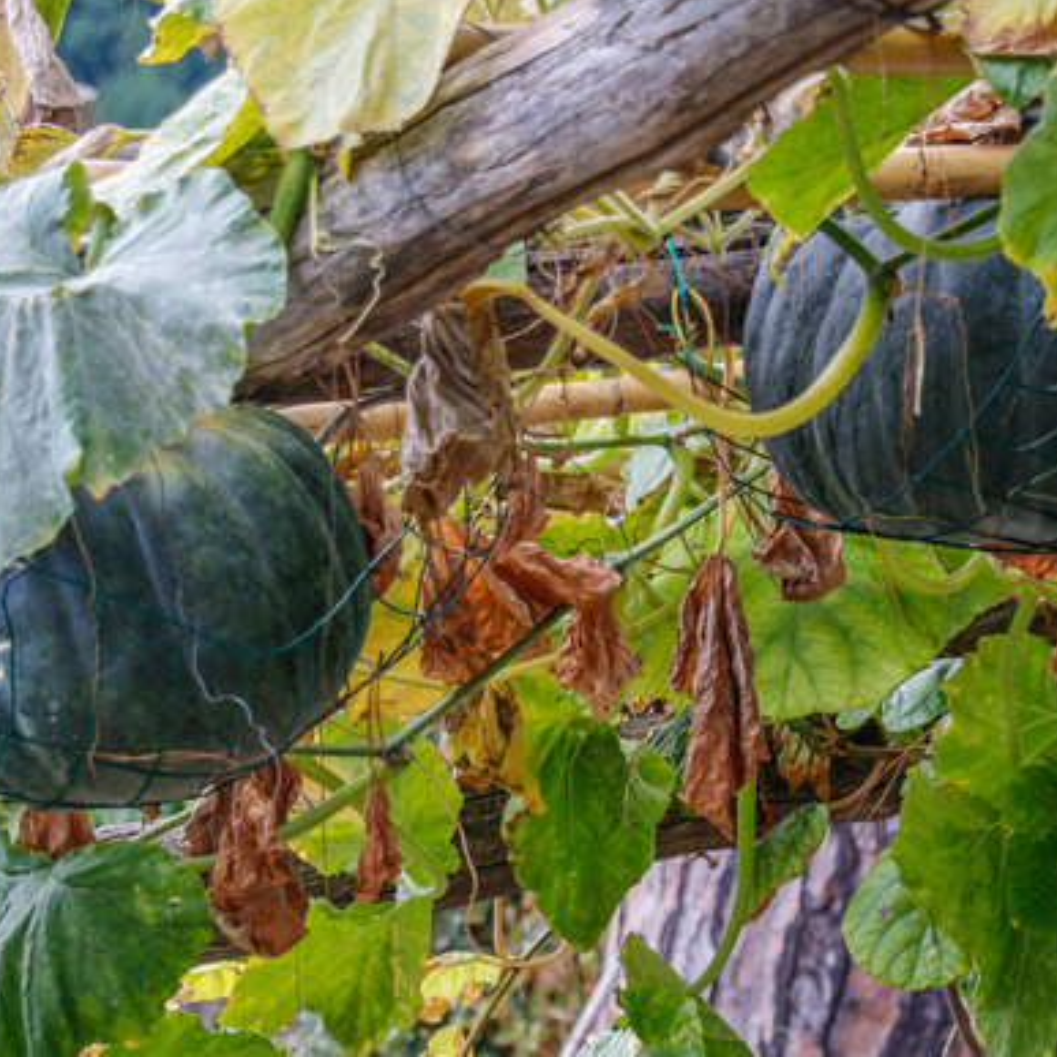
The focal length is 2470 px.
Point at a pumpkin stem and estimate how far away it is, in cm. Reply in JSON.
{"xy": [686, 397], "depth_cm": 121.7}
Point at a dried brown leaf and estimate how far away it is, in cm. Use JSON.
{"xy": [716, 695], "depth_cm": 149.1}
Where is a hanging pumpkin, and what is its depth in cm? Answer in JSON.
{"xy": [984, 405], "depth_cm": 137.6}
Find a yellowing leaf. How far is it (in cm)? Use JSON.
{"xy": [334, 15], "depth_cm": 114.7}
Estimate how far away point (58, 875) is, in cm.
152.9
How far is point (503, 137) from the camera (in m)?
1.142
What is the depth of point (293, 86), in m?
1.133
